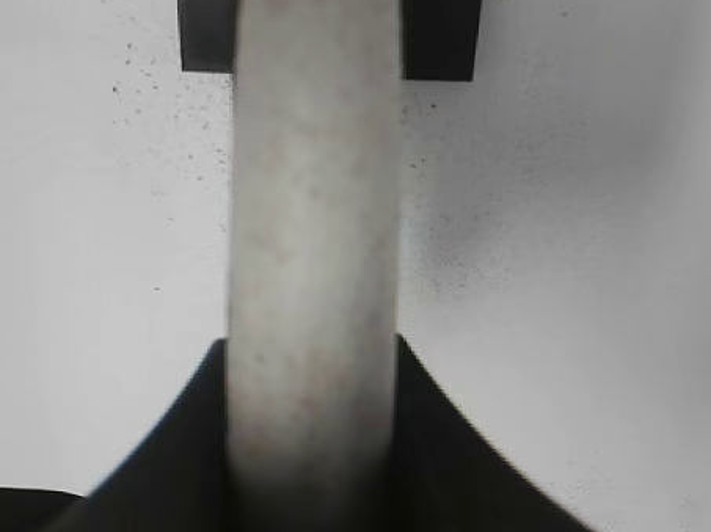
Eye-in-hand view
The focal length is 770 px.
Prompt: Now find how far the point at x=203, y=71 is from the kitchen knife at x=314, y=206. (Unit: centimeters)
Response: Measured point to point, the kitchen knife at x=314, y=206 and the point at x=203, y=71 are 15.0 centimetres apart.

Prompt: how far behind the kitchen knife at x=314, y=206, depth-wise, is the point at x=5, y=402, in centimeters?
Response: The depth of the point at x=5, y=402 exceeds that of the kitchen knife at x=314, y=206 by 19.7 centimetres.

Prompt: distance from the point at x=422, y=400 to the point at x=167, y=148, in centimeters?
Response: Measured point to point, the point at x=422, y=400 and the point at x=167, y=148 are 14.7 centimetres apart.

